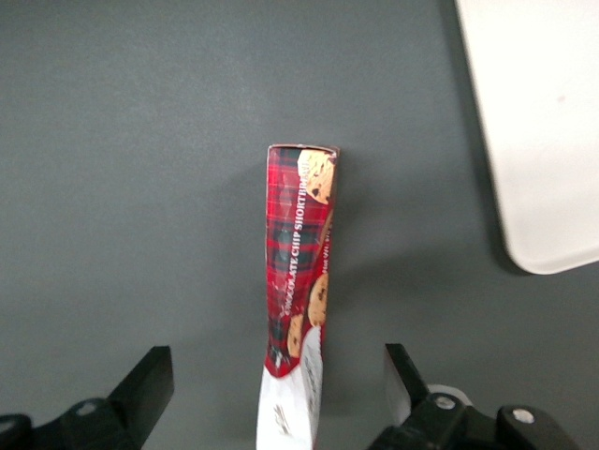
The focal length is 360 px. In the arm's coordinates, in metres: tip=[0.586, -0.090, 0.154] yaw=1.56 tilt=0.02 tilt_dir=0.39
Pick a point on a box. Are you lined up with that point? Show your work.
Box: at (299, 244)
Spot straight below the gripper: (280, 301)
Error right in the image: about 0.012 m
Error up in the image: about 0.034 m
Image right, in the arm's axes = (cos(yaw), sin(yaw)) = (cos(1.56), sin(1.56)) = (0.011, 1.000)
Image up, in the arm's axes = (-sin(yaw), cos(yaw)) = (-1.000, 0.011)
Move = error right * image right + error up * image up = 0.012 * (0.011, 1.000) + 0.034 * (-1.000, 0.011) = (-0.034, 0.012) m
Goal = tip + move = (0.586, -0.090) + (-0.034, 0.012) = (0.552, -0.078) m
Length of the move = sqrt((-0.034)^2 + 0.012^2) = 0.036 m
Lined up (within 0.02 m)? 0.036 >= 0.02, so no
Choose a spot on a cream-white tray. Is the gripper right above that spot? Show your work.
Cream-white tray: at (543, 141)
Spot straight below the gripper: (280, 301)
Error right in the image: about 0.209 m
Error up in the image: about 0.096 m
Image right, in the arm's axes = (cos(yaw), sin(yaw)) = (cos(1.56), sin(1.56)) = (0.011, 1.000)
Image up, in the arm's axes = (-sin(yaw), cos(yaw)) = (-1.000, 0.011)
Move = error right * image right + error up * image up = 0.209 * (0.011, 1.000) + 0.096 * (-1.000, 0.011) = (-0.094, 0.210) m
Goal = tip + move = (0.586, -0.090) + (-0.094, 0.210) = (0.492, 0.120) m
Length of the move = sqrt((-0.094)^2 + 0.210^2) = 0.230 m
Lined up (within 0.02 m)? 0.230 >= 0.02, so no
